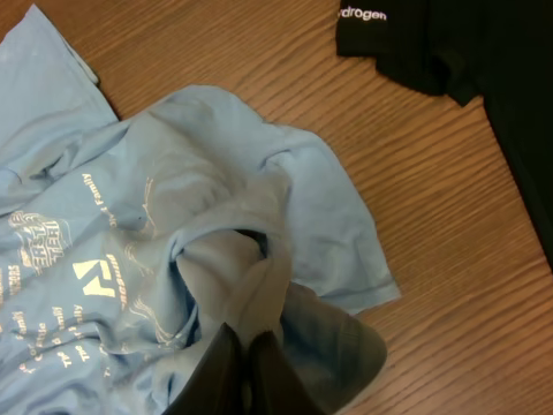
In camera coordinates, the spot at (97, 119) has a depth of 354 mm.
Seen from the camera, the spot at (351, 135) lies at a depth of 351 mm.
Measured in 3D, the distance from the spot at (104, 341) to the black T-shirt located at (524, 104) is 438 mm.
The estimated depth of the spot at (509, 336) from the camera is 354 mm.
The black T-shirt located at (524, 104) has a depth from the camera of 340 mm.
